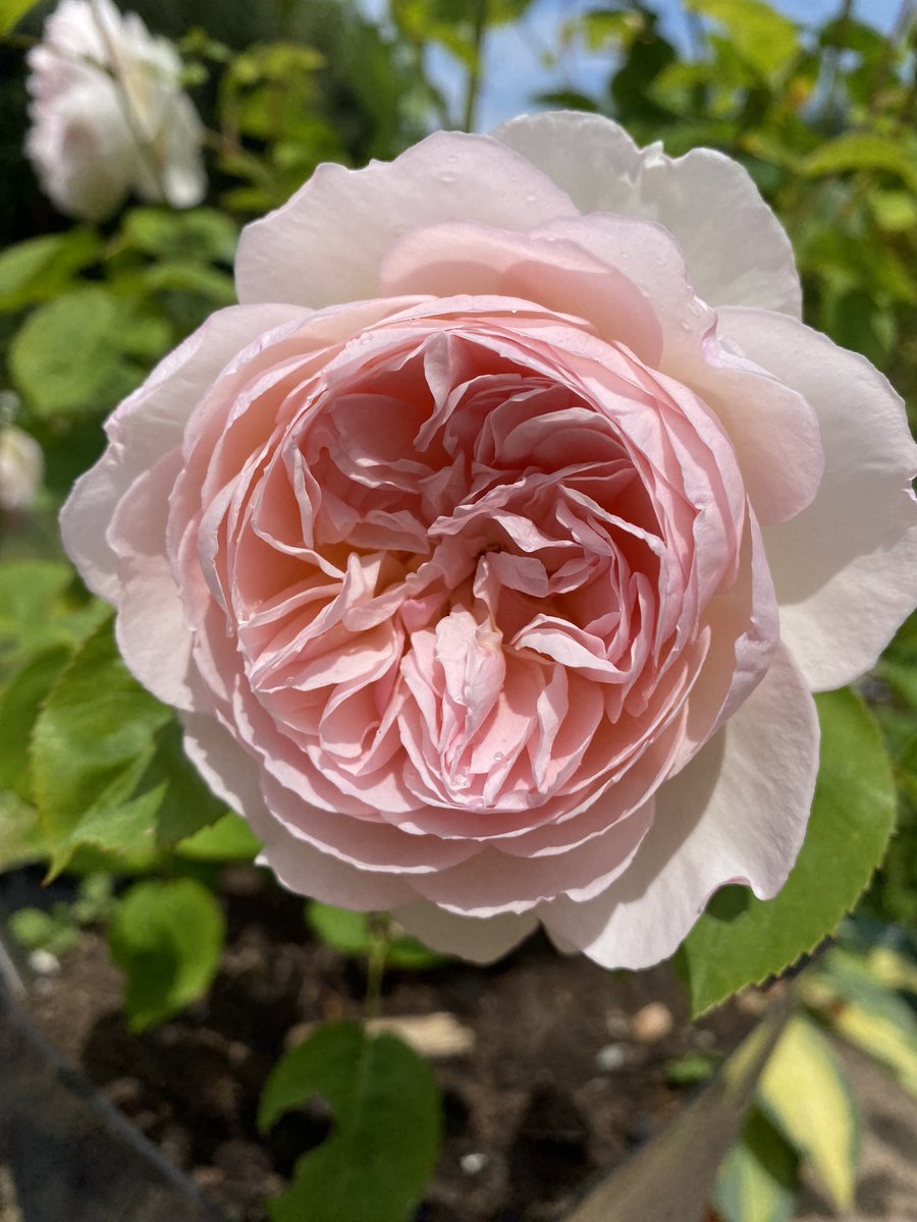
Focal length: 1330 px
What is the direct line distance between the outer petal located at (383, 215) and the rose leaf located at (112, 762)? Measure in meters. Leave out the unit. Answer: 0.085
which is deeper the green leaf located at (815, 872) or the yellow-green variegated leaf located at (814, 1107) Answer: yellow-green variegated leaf
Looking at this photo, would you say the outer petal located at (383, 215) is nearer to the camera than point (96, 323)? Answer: yes
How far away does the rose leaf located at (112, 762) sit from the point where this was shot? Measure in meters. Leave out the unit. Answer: 0.189
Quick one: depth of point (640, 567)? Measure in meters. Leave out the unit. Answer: 0.161
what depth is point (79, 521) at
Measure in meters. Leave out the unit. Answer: 0.169
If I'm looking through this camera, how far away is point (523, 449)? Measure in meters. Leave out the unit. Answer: 0.161
